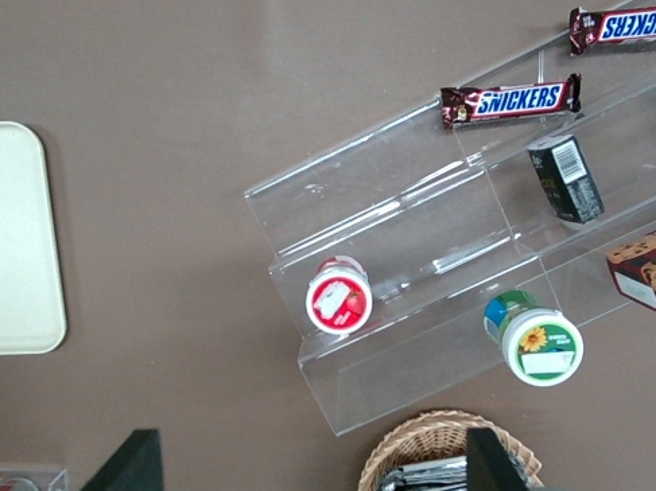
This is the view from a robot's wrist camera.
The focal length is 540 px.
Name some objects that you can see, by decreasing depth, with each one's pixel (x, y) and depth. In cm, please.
- Snickers candy bar: [460, 105], 50.2 cm
- small black box: [570, 189], 44.4 cm
- white jar red label: [338, 299], 40.0 cm
- white jar green label: [540, 346], 35.6 cm

